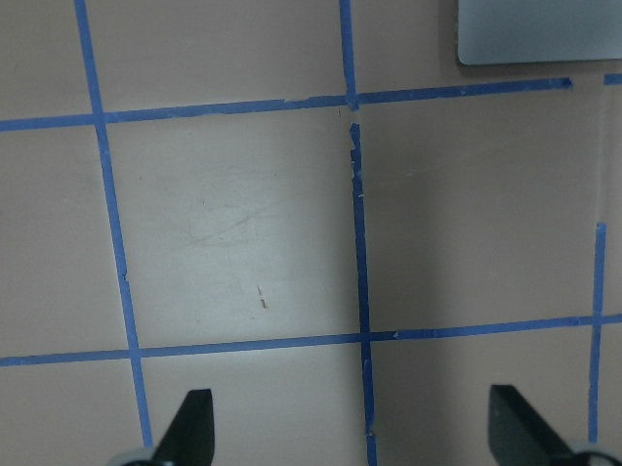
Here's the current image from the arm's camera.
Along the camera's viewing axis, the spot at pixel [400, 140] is 0.434 m out.
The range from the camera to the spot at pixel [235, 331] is 0.471 m.
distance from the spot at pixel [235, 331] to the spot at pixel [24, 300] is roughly 0.217 m
